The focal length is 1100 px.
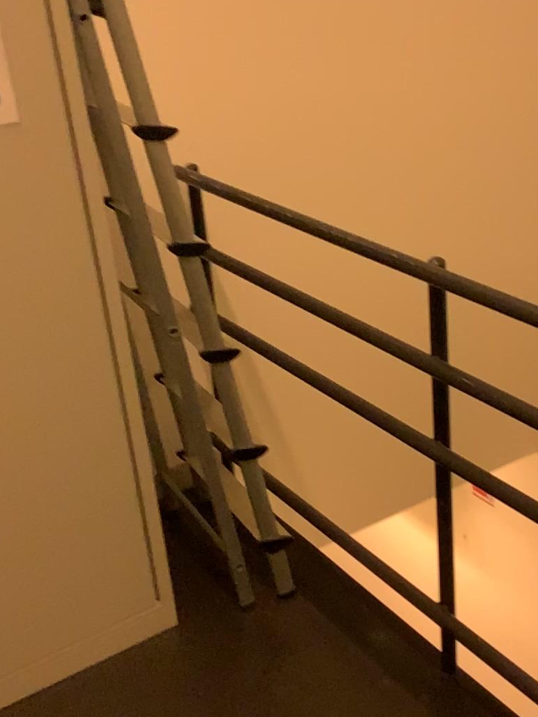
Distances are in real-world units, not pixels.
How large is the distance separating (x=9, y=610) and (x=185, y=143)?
3.85 ft

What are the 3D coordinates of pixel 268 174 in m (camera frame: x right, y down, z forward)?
(0.00, -0.49, 2.90)

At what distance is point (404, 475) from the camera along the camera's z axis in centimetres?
357

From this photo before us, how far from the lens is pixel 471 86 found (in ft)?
10.3

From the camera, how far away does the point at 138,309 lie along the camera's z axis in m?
2.45

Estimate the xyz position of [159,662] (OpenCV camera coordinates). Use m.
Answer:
(-0.23, 0.64, 2.40)

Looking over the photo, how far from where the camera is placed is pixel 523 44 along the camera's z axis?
126 inches

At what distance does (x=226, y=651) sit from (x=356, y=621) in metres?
0.29

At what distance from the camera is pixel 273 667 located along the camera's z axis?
91.9 inches

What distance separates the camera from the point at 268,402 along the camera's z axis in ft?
10.4

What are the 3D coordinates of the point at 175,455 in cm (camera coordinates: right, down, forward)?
(-21, 22, 255)

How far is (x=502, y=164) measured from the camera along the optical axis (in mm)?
3309

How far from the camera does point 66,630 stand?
2370 mm

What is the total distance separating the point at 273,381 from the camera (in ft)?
10.2
